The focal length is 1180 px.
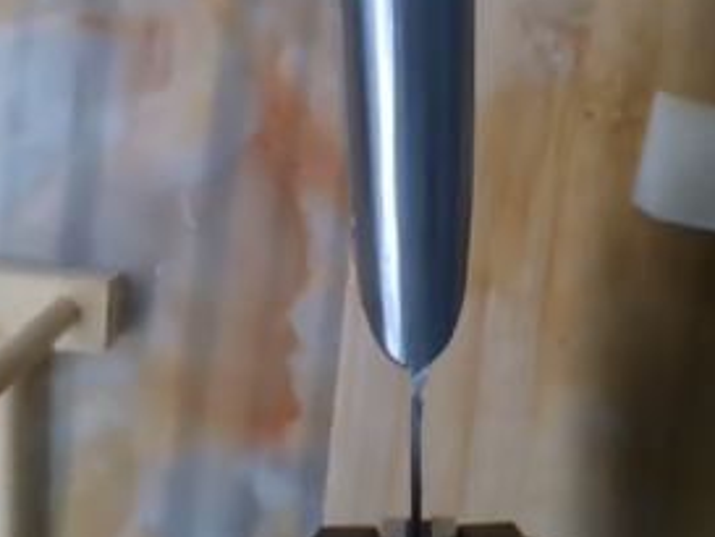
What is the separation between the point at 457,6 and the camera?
14.4 cm

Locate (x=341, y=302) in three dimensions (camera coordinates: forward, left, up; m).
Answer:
(0.356, 0.005, -0.010)

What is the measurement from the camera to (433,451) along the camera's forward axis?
0.347m

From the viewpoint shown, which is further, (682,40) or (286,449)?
(286,449)

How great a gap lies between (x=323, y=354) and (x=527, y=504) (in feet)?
0.246

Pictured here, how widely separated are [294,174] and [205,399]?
75mm

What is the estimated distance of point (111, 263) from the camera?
359 mm

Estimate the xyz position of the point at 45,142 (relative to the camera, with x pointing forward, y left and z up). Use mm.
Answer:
(351, 91, 37)

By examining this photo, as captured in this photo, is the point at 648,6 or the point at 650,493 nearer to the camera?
the point at 648,6

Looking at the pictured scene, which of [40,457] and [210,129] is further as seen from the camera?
[40,457]

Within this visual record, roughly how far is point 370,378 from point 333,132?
2.84 inches

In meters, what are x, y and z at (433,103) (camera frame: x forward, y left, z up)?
(0.146, -0.009, 0.021)

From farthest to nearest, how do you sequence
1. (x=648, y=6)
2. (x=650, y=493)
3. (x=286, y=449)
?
(x=286, y=449) → (x=650, y=493) → (x=648, y=6)

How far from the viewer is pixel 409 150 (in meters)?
0.148

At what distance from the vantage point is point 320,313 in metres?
0.357

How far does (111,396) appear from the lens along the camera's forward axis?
0.368 metres

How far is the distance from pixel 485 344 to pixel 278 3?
114 mm

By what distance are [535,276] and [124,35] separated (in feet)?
0.447

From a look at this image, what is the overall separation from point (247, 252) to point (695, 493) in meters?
0.149

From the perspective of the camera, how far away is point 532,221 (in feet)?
1.078

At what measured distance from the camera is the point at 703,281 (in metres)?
0.328

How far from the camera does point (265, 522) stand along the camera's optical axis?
373 millimetres

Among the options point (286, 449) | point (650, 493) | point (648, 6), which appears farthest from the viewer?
point (286, 449)
